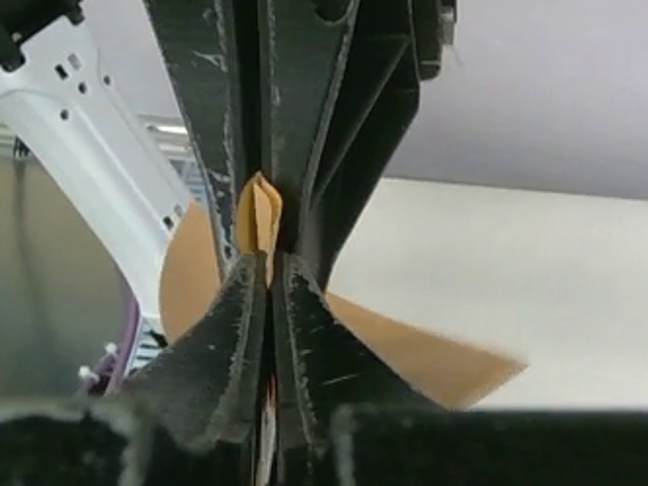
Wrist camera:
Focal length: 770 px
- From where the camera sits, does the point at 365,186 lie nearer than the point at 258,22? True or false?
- false
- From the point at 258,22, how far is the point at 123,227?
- 31.0 cm
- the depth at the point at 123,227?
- 43.8 cm
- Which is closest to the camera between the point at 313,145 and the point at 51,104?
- the point at 313,145
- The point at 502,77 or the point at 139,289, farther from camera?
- the point at 502,77
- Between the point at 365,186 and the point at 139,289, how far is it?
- 31.1 cm
